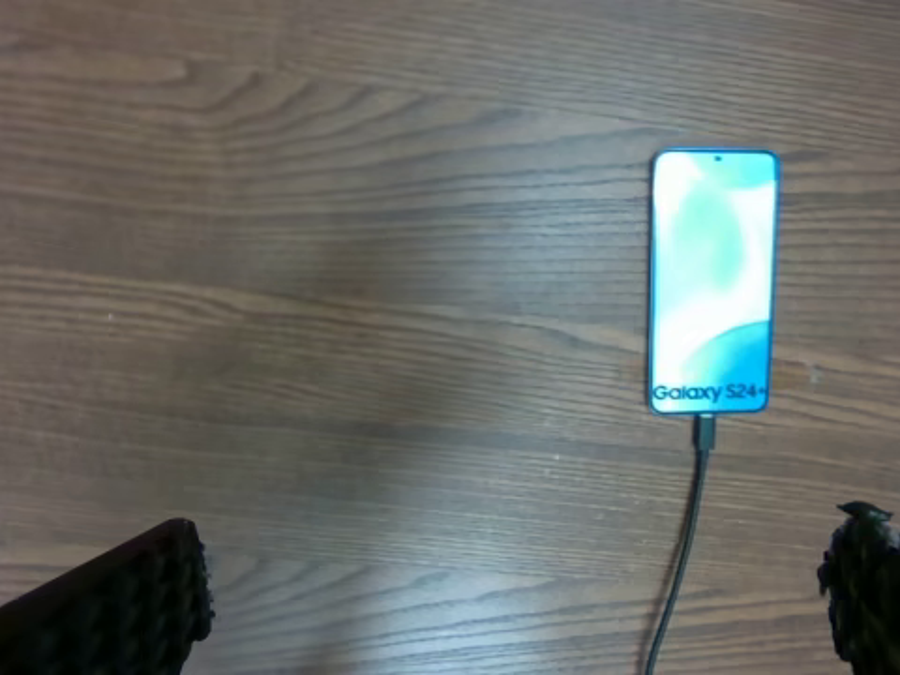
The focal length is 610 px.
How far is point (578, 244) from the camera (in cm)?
36.2
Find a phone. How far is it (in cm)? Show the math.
Pixel: (717, 186)
Edge pixels: (707, 413), (717, 151)
Span in the image = √((717 - 707)² + (413 - 151)²) = 262 px
Real span ≈ 15.6 cm
Distance = focal length × real span / span in the image = 610 × 15.6 / 262 = 36.3 cm
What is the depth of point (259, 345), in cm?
35.4
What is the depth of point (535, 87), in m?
0.349
